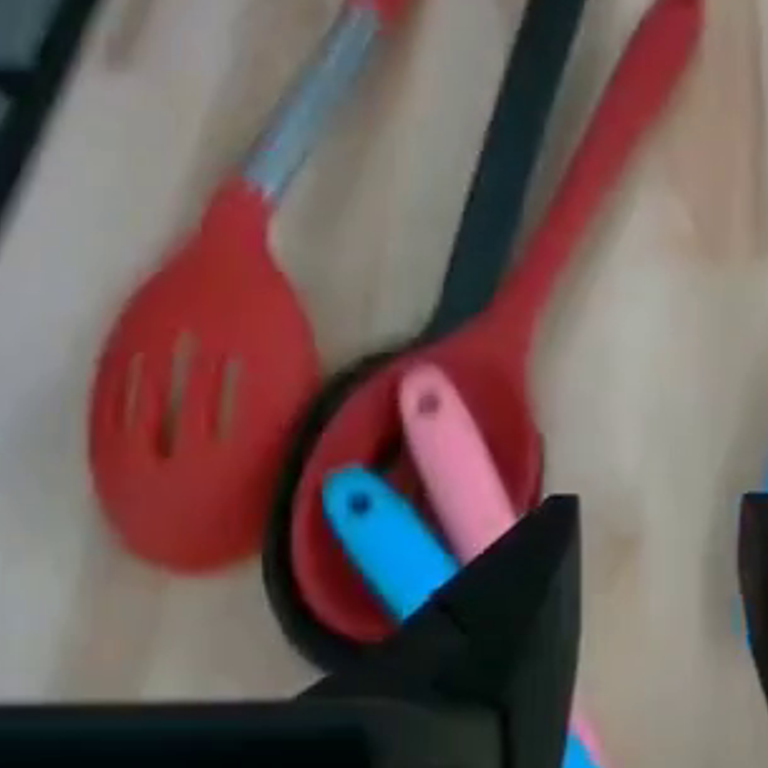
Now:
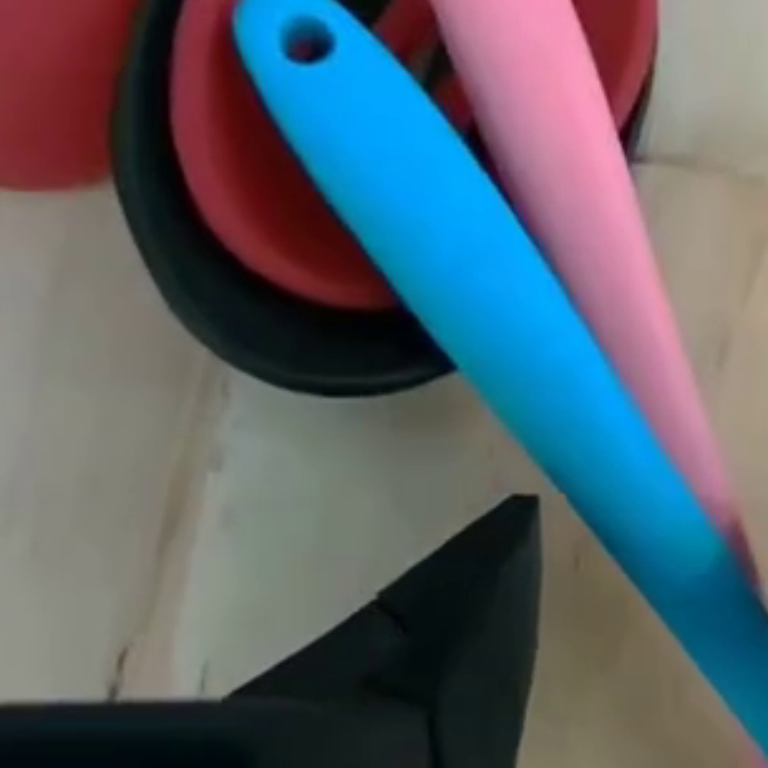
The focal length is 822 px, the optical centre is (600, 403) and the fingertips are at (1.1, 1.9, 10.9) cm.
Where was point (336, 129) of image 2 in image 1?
[371, 546]
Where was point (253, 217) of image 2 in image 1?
[326, 603]
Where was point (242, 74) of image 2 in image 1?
[325, 522]
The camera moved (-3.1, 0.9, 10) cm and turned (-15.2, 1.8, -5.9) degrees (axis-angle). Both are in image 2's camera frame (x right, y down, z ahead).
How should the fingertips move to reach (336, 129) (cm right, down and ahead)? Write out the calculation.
In image 1: (371, 546)
Lens distortion: small
Corrected for the turn = (371, 546) rotated by (15.2, -1.8, 5.9) degrees = (342, 301)
Disparity in y = 301 − 129 = 172 px
Pixels from centre = 301 − 403 = -102 px
Depth = (focal length × move down − pixels from centre × move ahead) ÷ disparity = (822 × 0.9 − (-102) × 10) ÷ 172 = (739.8 − (-1020)) ÷ 172 = 1759.8 ÷ 172 = 10.2 cm
Right of the camera = (x − centre x) × depth ÷ focal length = (336 − 600) × 10.2 ÷ 822 = -3.3 cm
Down from the camera = (y − centre y) × depth ÷ focal length = (129 − 403) × 10.2 ÷ 822 = -3.4 cm
From the fingertips = (right, down, depth) − fingertips = (-3.3, -3.4, 10.2) − (1.1, 1.9, 10.9) = (-4.4, -5.3, -0.7) cm
If I closed now, would that point be between the fingertips? no
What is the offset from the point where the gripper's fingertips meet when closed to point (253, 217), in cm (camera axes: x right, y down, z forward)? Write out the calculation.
In image 1: (326, 603)
Lens distortion: small
Corrected for the turn = (326, 603) rotated by (15.2, -1.8, 5.9) degrees = (296, 352)
Disparity in y = 352 − 217 = 135 px
Pixels from centre = 352 − 403 = -51 px
Depth = (focal length × move down − pixels from centre × move ahead) ÷ disparity = (822 × 0.9 − (-51) × 10) ÷ 135 = (739.8 − (-510)) ÷ 135 = 1249.8 ÷ 135 = 9.3 cm
Right of the camera = (x − centre x) × depth ÷ focal length = (253 − 600) × 9.3 ÷ 822 = -3.9 cm
Down from the camera = (y − centre y) × depth ÷ focal length = (217 − 403) × 9.3 ÷ 822 = -2.1 cm
From the fingertips = (right, down, depth) − fingertips = (-3.9, -2.1, 9.3) − (1.1, 1.9, 10.9) = (-5.0, -4.0, -1.6) cm
If I closed now, would that point be between the fingertips? no
